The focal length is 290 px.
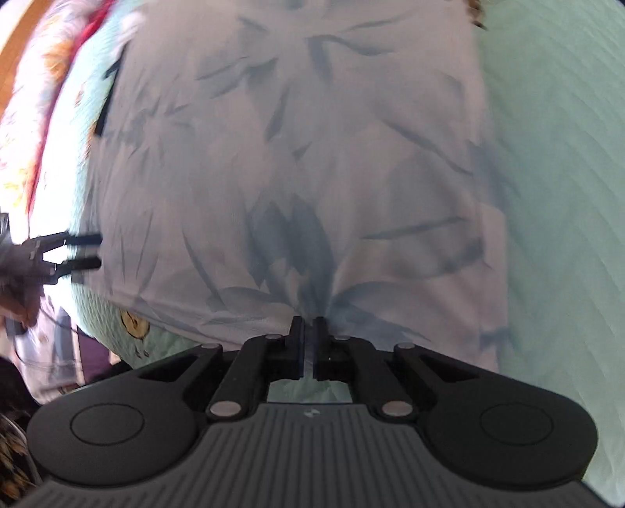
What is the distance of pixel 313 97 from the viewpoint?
0.537 ft

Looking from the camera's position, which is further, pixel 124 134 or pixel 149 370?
pixel 124 134

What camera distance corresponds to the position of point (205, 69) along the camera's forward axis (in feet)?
0.726

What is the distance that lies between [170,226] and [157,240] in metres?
0.025

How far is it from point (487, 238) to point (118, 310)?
14.48 inches

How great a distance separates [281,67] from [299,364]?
0.635 ft

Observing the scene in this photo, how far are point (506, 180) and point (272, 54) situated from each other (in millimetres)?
184

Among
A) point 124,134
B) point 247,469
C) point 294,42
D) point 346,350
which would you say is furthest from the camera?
point 124,134

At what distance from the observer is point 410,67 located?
0.133 meters

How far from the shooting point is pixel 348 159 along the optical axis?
0.152 metres

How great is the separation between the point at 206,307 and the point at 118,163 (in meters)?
0.256

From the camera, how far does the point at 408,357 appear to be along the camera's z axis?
0.274ft

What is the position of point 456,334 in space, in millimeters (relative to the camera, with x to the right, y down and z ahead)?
(68, 37, 125)

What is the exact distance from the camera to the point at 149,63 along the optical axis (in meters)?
0.291

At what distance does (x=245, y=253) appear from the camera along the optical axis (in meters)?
0.186

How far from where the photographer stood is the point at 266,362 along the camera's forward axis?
90 mm

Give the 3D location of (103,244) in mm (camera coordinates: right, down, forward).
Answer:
(-283, -17, 314)

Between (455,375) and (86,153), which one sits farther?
(86,153)

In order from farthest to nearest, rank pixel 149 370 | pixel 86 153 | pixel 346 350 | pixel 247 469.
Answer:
1. pixel 86 153
2. pixel 346 350
3. pixel 149 370
4. pixel 247 469

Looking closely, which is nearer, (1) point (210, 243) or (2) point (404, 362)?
(2) point (404, 362)

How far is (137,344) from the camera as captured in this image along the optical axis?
0.266m

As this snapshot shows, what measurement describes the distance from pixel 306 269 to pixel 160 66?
332 millimetres

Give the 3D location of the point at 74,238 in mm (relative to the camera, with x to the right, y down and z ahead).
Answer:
(-305, -24, 276)
